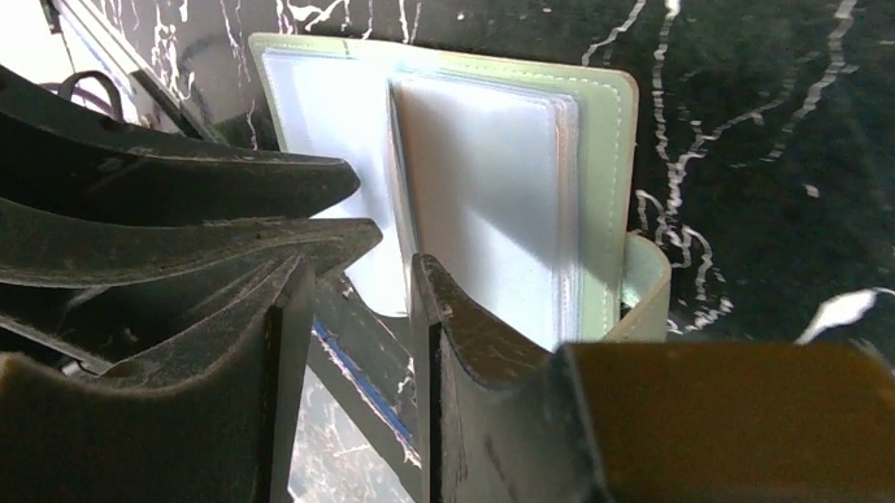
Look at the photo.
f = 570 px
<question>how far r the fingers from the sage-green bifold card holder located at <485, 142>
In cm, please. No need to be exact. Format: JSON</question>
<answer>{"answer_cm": 5}</answer>
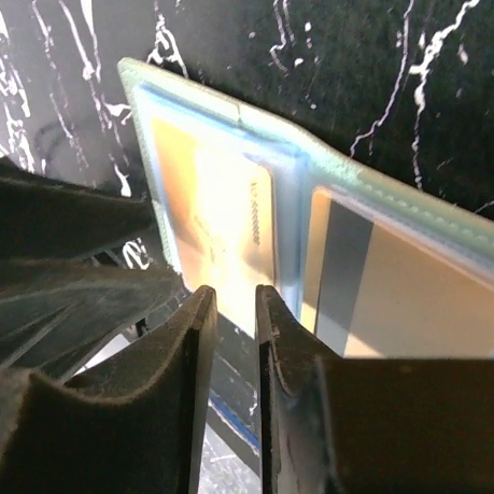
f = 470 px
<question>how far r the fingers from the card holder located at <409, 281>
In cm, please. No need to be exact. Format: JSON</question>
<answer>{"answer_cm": 6}</answer>
